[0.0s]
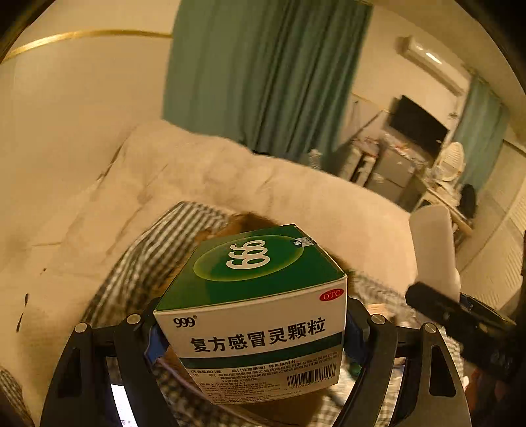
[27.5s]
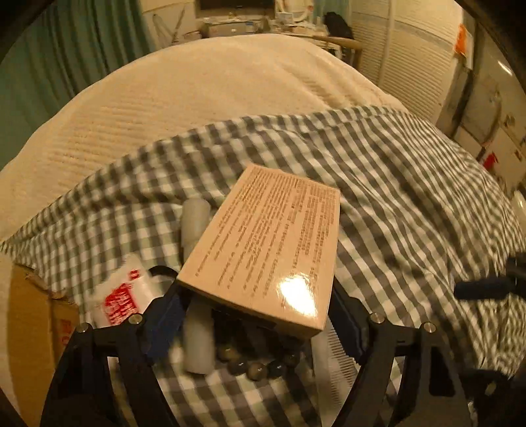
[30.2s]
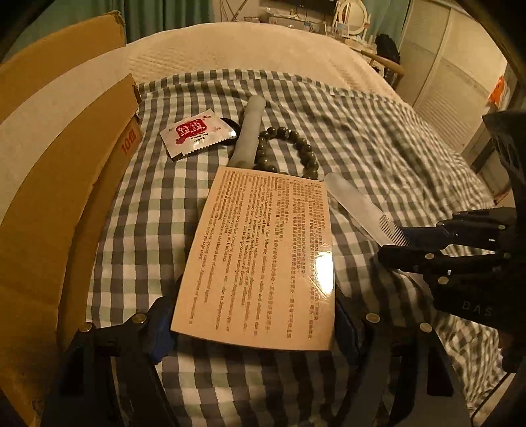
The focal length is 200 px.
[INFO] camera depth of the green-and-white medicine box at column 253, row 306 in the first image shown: 2.6 inches.
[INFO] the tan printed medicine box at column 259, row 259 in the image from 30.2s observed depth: 3.6 inches.
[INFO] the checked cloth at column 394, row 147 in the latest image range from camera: 9.2 inches.
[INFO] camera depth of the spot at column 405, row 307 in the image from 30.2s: 4.3 inches.
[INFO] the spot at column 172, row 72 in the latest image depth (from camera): 8.9 inches.
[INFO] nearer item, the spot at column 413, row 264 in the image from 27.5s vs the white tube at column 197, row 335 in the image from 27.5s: The white tube at column 197, row 335 in the image from 27.5s.
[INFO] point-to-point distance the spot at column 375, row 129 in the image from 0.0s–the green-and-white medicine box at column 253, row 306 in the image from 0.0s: 90.7 inches.
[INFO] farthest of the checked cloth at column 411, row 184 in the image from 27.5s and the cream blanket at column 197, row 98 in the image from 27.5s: The cream blanket.
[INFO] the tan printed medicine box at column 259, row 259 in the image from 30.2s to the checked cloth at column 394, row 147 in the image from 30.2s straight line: 11.0 inches.
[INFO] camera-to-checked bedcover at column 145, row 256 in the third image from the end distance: 13.0 inches.
